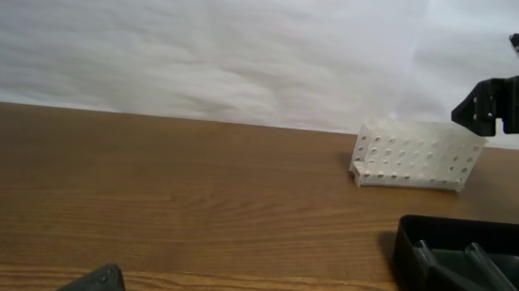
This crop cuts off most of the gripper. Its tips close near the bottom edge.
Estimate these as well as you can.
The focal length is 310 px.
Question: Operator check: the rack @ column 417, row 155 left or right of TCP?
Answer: Right.

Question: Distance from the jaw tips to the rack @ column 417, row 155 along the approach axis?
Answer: 14.0 in.

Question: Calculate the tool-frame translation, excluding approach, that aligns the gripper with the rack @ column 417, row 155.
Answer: 8.2 in to the right, then 4.2 in down.

